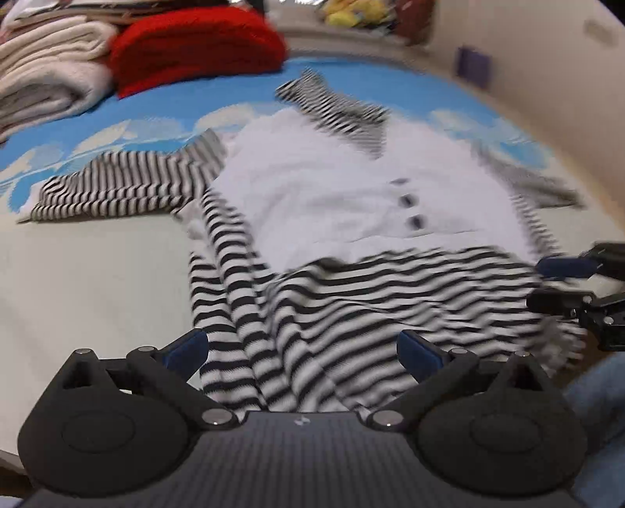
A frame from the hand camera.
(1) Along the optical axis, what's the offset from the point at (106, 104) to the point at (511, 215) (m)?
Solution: Roughly -0.269 meters.
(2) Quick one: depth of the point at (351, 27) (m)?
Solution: Roughly 1.173 meters.
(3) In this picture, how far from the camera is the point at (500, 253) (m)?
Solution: Roughly 0.338 meters.
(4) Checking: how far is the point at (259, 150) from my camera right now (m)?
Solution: Roughly 0.439 meters.
